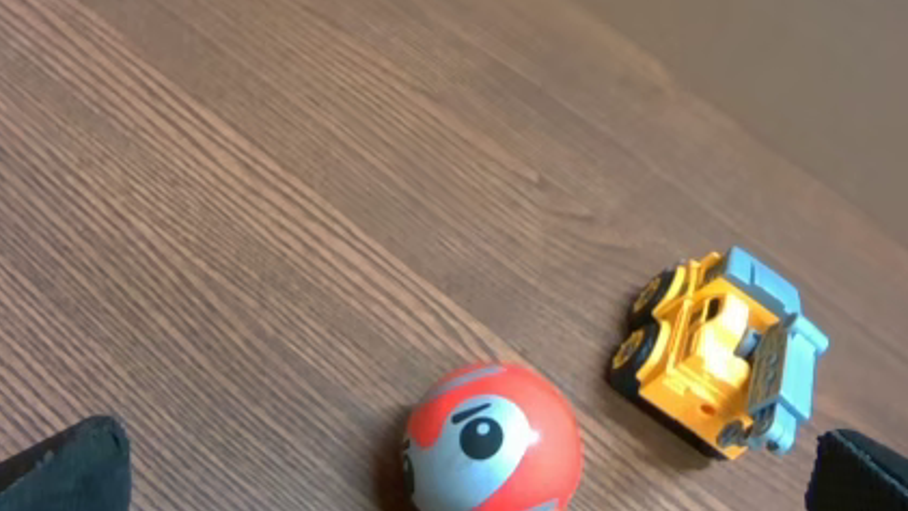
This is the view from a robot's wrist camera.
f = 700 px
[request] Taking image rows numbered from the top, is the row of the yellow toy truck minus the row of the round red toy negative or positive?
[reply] Negative.
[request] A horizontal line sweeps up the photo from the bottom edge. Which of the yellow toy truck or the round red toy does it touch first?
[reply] The round red toy.
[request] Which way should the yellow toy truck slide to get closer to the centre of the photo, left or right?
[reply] Left.
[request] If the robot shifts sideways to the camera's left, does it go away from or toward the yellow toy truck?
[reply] Away from.
